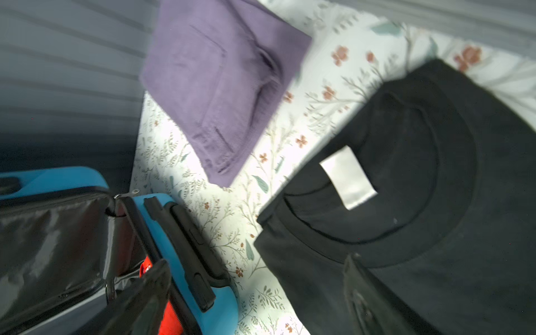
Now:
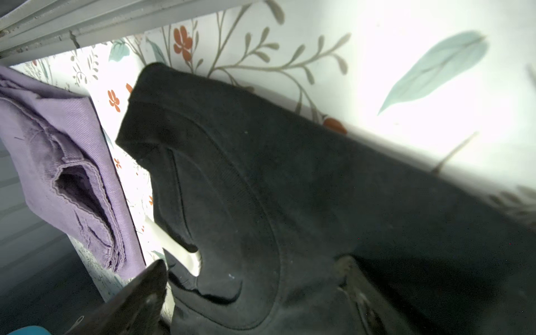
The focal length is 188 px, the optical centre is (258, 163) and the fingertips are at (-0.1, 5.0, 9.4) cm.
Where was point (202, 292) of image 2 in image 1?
[314, 226]
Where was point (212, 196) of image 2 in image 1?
[430, 161]
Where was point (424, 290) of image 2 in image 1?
out of view
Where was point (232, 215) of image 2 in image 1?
[438, 182]
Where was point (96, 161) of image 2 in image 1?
[281, 86]
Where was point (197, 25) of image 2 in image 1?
[496, 55]
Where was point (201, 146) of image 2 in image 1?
[451, 128]
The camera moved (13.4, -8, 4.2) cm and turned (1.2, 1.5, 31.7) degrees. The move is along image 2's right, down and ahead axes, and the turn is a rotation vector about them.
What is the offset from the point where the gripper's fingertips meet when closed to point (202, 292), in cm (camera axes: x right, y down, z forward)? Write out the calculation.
Match in image 1: (314, 226)
Lens distortion: small
With the camera's turn undone = (314, 226) rotated by (-1.2, -1.5, -31.7) degrees = (335, 192)
Parallax in x = 335 - 202 = 133 px
Pixels from centre = 335 - 258 = 77 px
Depth = (focal length × move right - pixels from centre × move ahead) / parallax = (188 × 13.4 - 77 × 4.2) / 133 = (2519.2 - 323.4) / 133 = 2195.8 / 133 = 16.5 cm
Right of the camera ≈ -4.9 cm
Down from the camera ≈ 10.6 cm
From the fingertips = (right, down, depth) - fingertips = (-4.9, 10.6, 16.5) - (-0.1, 5.0, 9.4) = (-4.8, 5.6, 7.1) cm
Between the fingers? no
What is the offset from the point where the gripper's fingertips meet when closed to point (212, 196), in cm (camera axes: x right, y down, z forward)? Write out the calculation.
Match in image 1: (430, 161)
Lens distortion: small
With the camera's turn undone = (430, 161) rotated by (-1.2, -1.5, -31.7) degrees = (396, 78)
Parallax in x = 396 - 212 = 184 px
Pixels from centre = 396 - 258 = 138 px
Depth = (focal length × move right - pixels from centre × move ahead) / parallax = (188 × 13.4 - 138 × 4.2) / 184 = (2519.2 - 579.6) / 184 = 1939.6 / 184 = 10.5 cm
Right of the camera = (x - centre x) × depth / focal length = (212 - 258) × 10.5 / 188 = -2.6 cm
Down from the camera = (y - centre y) × depth / focal length = (196 - 163) × 10.5 / 188 = 1.8 cm
From the fingertips = (right, down, depth) - fingertips = (-2.6, 1.8, 10.5) - (-0.1, 5.0, 9.4) = (-2.5, -3.2, 1.1) cm
Between the fingers? no
